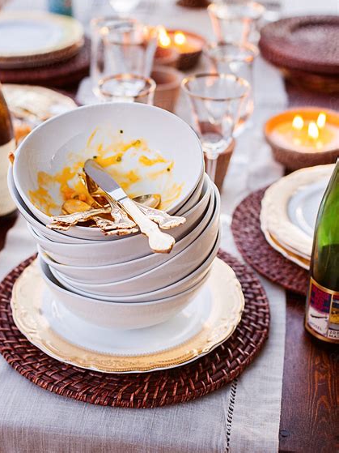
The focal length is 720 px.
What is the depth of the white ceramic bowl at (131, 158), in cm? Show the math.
Endpoints: (12, 169), (202, 153)
True size ≈ 21.3 cm
Apparent size = √((202 - 12)² + (169 - 153)²) = 191 px
Depth = focal length · true size / apparent size = 720 · 21.3 / 191 = 80.3 cm
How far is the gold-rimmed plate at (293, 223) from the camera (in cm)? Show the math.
Endpoints: (333, 164), (306, 270)
True size ≈ 14.7 cm
Apparent size = √((333 - 306)² + (270 - 164)²) = 109 px
Depth = focal length · true size / apparent size = 720 · 14.7 / 109 = 97.1 cm
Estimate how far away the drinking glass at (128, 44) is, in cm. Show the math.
Endpoints: (99, 48), (156, 48)
True size ≈ 9.6 cm
Apparent size = 156 - 99 = 57 px
Depth = focal length · true size / apparent size = 720 · 9.6 / 57 = 121.3 cm
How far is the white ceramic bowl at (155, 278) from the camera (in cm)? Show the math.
Endpoints: (51, 280), (218, 247)
True size ≈ 16.4 cm
Apparent size = √((218 - 51)² + (280 - 247)²) = 170 px
Depth = focal length · true size / apparent size = 720 · 16.4 / 170 = 69.5 cm
